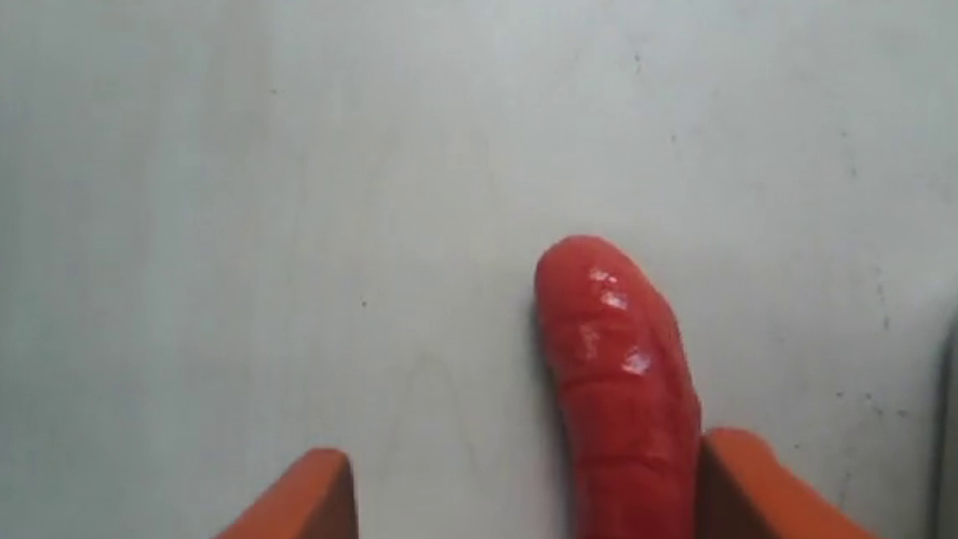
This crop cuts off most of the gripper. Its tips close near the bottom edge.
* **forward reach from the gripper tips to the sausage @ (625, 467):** 4.0 cm
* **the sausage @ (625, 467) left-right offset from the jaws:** 2.0 cm right
